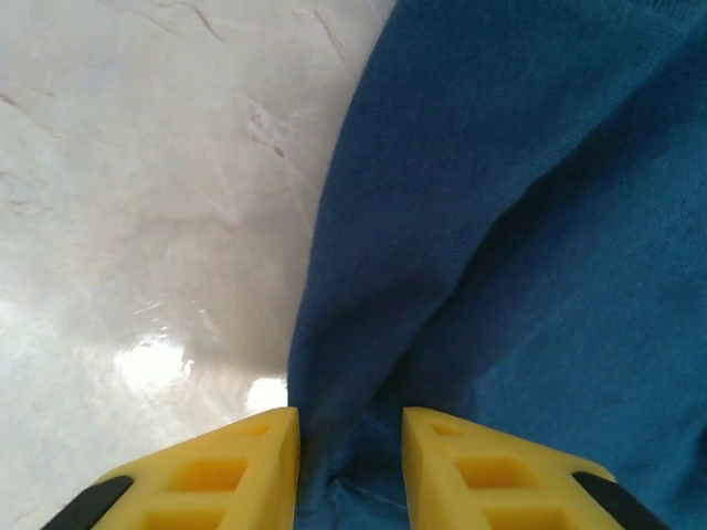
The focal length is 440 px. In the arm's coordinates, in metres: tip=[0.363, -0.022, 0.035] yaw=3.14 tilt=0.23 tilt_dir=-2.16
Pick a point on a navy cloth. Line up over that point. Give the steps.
Navy cloth: at (530, 221)
Spot straight below the gripper: (350, 430)
Offset right in the image ≈ 0.040 m
Offset up in the image ≈ 0.043 m
Image right, in the arm's axes = (cos(yaw), sin(yaw)) = (cos(3.14), sin(3.14)) = (-1.000, 0.002)
Image up, in the arm's axes = (-sin(yaw), cos(yaw)) = (-0.002, -1.000)
Move = offset right × image right + offset up × image up = 0.040 × (-1.000, 0.002) + 0.043 × (-0.002, -1.000) = (-0.040, -0.043) m
Target = tip + move = (0.363, -0.022) + (-0.040, -0.043) = (0.323, -0.065) m
Length of the move = √((-0.040)² + (-0.043)²) = 0.059 m
Lined up before the move (within 0.02 m)? 0.059 ≥ 0.02, so no
